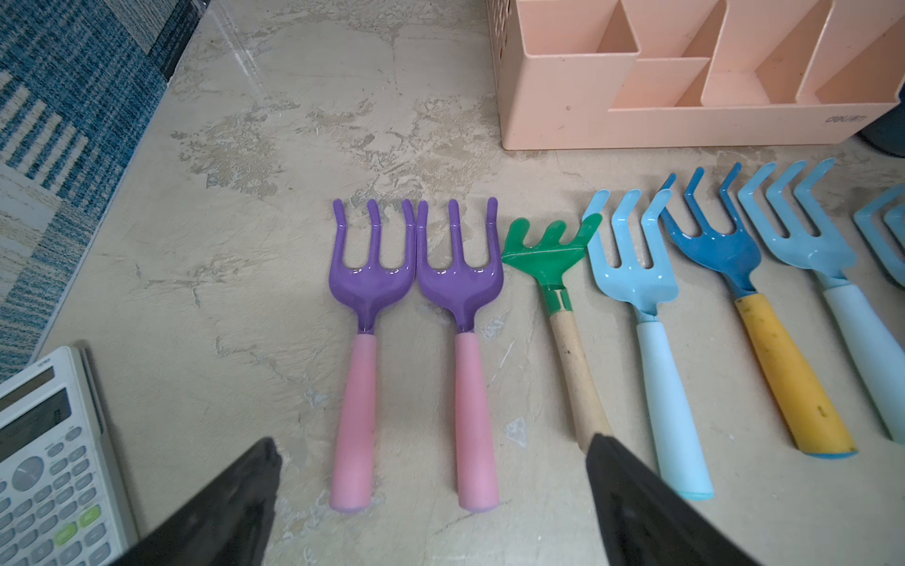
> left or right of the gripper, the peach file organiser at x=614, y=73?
right
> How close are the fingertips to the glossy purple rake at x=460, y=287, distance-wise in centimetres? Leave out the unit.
16.7
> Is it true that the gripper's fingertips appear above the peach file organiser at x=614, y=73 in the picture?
no
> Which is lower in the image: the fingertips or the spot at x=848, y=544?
the spot at x=848, y=544
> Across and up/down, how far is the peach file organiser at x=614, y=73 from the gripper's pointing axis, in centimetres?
right by 13.2 and up by 10.7
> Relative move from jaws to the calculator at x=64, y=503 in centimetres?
left by 23.7, down by 12.3 and forward by 5.4
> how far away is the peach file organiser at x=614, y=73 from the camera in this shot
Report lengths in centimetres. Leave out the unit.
23.8
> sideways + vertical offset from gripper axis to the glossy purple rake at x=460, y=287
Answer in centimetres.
right by 1.6 and down by 3.6
